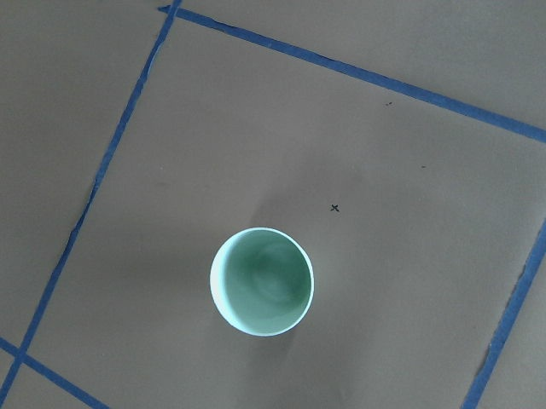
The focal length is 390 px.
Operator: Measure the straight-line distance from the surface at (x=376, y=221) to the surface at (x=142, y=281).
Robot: about 23.1 cm
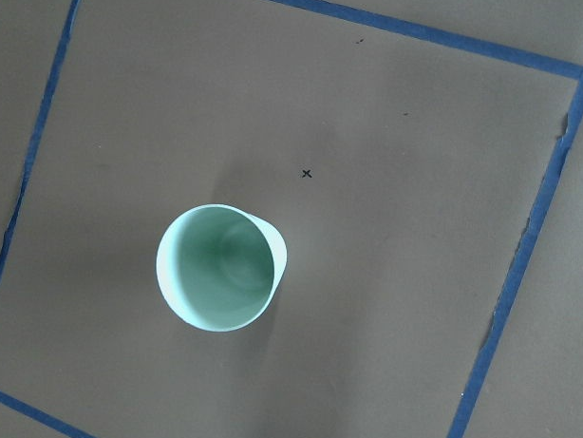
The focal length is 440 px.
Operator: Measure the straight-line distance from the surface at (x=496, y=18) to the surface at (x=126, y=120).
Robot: about 29.1 cm
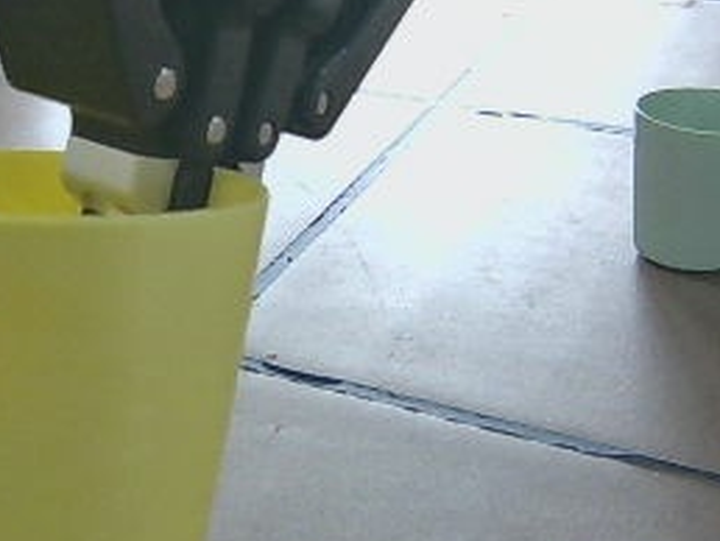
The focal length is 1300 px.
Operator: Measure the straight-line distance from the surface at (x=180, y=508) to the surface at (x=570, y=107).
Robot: about 75.0 cm
